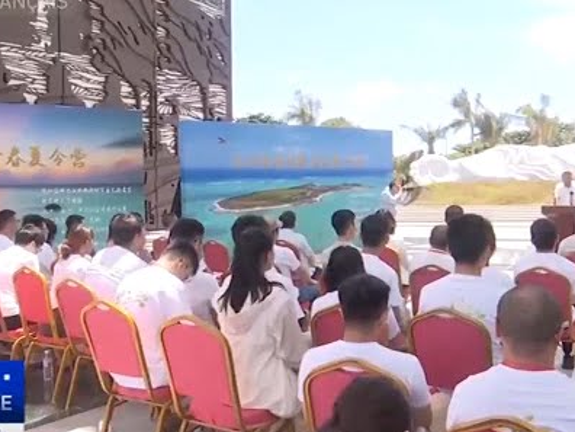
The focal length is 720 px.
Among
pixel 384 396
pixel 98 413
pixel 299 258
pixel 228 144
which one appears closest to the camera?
pixel 384 396

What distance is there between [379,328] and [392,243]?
3254 mm

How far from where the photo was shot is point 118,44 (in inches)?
484

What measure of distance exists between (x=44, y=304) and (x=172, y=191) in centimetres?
907

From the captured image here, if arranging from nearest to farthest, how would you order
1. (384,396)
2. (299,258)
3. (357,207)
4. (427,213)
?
(384,396) → (299,258) → (357,207) → (427,213)

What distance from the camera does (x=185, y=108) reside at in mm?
13568

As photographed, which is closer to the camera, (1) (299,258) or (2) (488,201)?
(1) (299,258)

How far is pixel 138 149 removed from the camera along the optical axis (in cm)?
1030

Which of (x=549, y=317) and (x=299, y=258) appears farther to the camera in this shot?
(x=299, y=258)

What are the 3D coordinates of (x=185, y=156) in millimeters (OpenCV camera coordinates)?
(-1164, -677, 8197)

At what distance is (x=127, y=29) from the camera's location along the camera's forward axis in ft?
40.7

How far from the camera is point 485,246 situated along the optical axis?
3.29 m

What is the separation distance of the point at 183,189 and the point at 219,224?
68cm

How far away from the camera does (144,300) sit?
3.21 metres

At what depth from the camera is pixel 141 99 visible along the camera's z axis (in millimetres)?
12700

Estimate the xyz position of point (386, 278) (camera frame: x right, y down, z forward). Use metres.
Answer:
(0.51, 0.32, 3.72)

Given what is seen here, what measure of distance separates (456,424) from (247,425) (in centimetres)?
119

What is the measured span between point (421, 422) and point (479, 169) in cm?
3127

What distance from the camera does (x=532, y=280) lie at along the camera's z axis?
3972mm

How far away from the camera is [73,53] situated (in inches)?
459

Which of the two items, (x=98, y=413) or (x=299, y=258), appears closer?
(x=98, y=413)

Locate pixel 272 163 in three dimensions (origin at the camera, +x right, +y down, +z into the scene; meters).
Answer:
(-0.19, -0.66, 9.14)

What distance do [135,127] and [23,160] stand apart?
1.75 metres
